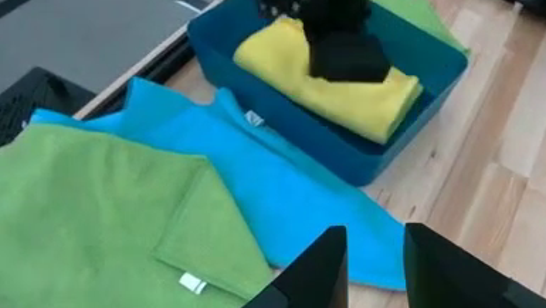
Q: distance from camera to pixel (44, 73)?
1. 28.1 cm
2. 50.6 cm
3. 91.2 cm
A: 3
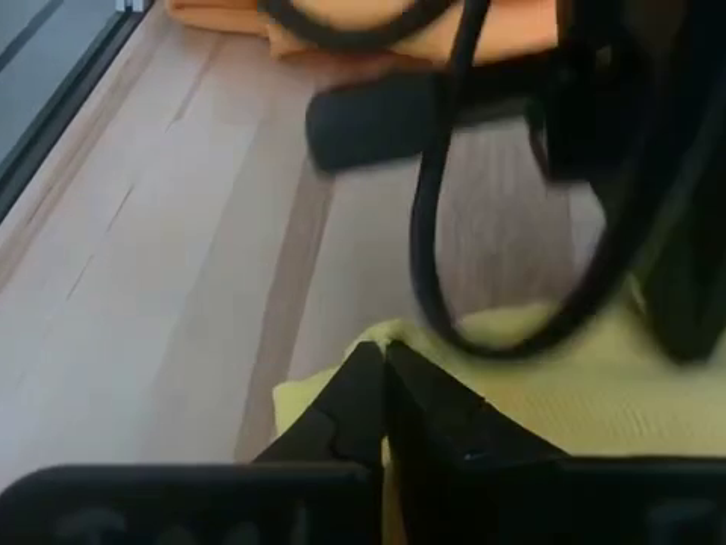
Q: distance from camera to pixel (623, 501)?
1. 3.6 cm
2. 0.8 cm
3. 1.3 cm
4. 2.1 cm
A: 1
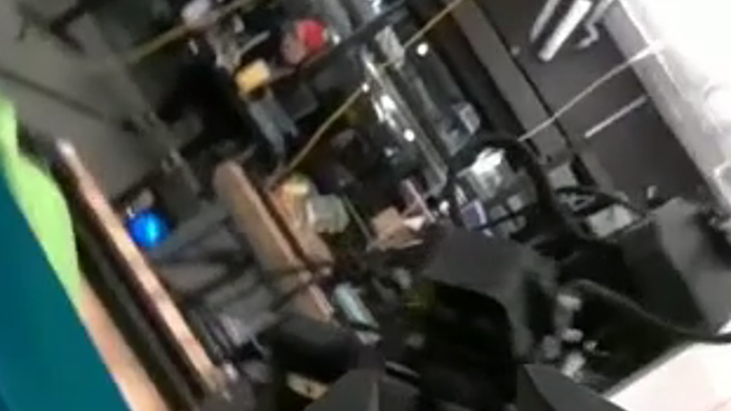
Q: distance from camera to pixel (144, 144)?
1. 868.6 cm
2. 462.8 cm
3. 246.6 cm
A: 2
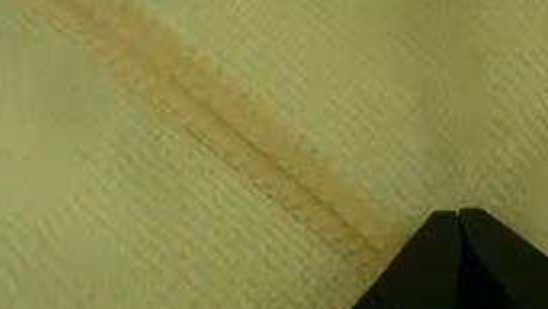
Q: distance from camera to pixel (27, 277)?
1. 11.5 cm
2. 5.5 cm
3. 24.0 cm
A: 1
